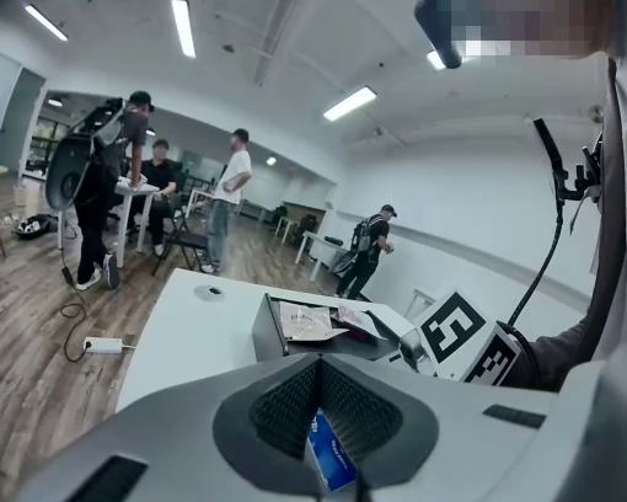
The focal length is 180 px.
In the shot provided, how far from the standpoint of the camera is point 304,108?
3623 millimetres

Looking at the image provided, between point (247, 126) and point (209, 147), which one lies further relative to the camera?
point (209, 147)

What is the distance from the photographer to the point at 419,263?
250.5cm

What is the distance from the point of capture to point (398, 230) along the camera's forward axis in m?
2.98

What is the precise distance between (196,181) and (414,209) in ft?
17.01

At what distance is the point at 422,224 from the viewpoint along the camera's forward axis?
2560mm

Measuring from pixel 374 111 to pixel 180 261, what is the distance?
3.78 meters

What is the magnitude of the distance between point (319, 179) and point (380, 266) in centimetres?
339.8

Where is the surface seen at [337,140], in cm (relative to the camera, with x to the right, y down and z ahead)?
(57.9, -273.2, 424.8)

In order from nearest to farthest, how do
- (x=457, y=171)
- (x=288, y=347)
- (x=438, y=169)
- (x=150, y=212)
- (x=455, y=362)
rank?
(x=455, y=362)
(x=288, y=347)
(x=150, y=212)
(x=457, y=171)
(x=438, y=169)

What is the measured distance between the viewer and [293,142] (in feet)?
12.80

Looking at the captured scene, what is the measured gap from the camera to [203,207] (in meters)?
5.28

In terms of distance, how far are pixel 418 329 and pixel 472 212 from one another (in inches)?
104.92

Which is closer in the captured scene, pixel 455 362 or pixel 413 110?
pixel 455 362

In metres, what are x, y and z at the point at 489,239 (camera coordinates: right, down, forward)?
(2.059, -0.167, 1.685)

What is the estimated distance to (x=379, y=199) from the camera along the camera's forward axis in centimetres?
344.3

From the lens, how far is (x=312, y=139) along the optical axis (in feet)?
13.24
